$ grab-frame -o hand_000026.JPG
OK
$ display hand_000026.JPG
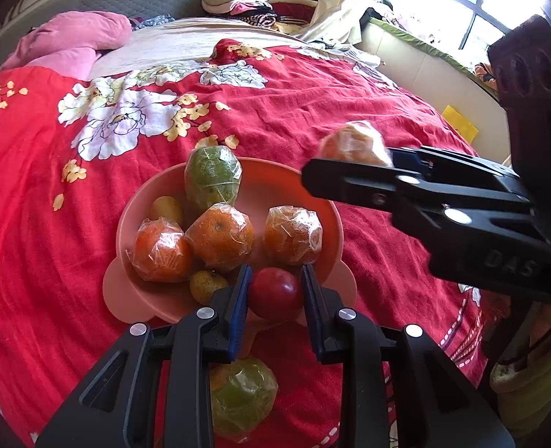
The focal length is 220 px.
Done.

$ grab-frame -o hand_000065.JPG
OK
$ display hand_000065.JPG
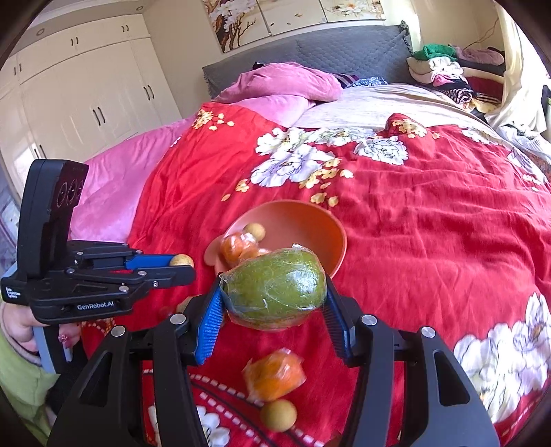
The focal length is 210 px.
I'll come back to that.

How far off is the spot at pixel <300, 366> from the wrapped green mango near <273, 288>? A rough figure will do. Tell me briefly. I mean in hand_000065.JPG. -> approx 10 centimeters
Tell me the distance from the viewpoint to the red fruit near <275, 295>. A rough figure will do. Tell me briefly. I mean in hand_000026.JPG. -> Roughly 10 centimeters from the viewpoint.
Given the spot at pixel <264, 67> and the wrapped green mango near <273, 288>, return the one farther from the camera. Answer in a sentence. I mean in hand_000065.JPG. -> The spot at pixel <264, 67> sits farther back.
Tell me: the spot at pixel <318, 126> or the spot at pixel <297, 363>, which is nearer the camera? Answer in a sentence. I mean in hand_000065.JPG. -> Pretty sure it's the spot at pixel <297, 363>.
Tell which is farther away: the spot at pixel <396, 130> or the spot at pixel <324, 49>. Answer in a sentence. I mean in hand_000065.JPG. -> It would be the spot at pixel <324, 49>.
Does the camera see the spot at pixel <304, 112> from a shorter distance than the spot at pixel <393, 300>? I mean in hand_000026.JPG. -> Nope.
